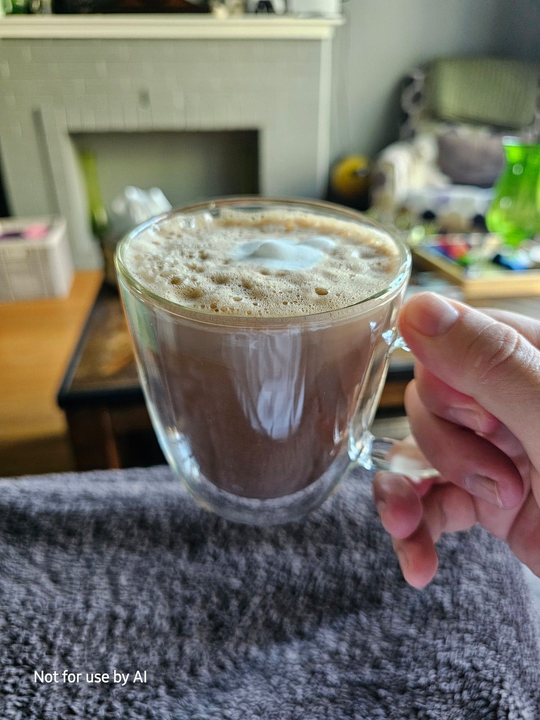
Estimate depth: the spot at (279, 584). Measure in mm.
219 mm, roughly.
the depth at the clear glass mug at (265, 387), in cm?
Estimated at 18.8 cm.
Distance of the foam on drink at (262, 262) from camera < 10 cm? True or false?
false
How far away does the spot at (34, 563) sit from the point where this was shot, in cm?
It's about 21.9 cm away.
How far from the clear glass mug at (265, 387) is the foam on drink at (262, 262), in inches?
roughly 1.7 in
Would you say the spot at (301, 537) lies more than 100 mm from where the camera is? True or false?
true
